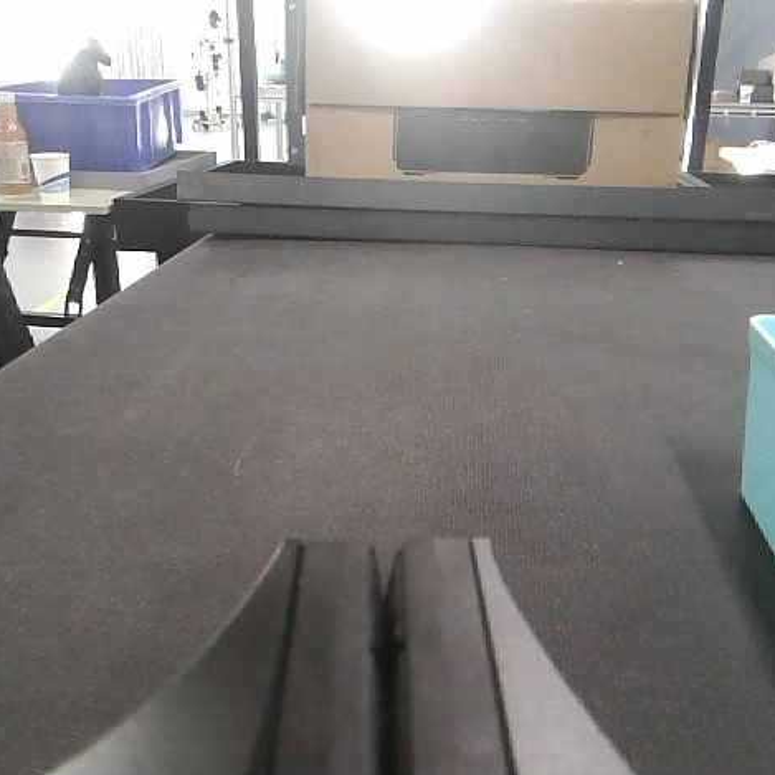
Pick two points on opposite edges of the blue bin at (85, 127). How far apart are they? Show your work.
Real size ≈ 13.5 cm
Edges: (85, 96), (85, 169)
Apparent size = 169 - 96 = 73 px
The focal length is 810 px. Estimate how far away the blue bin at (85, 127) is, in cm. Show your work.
Depth = focal length · real size / apparent size = 810 · 13.5 / 73 = 149.8 cm
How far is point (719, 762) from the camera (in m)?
0.286
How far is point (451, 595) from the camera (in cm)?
9.4
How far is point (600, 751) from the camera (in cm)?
7.3
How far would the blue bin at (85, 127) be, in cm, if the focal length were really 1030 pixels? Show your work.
Depth = focal length · real size / apparent size = 1030 · 13.5 / 73 = 190.5 cm
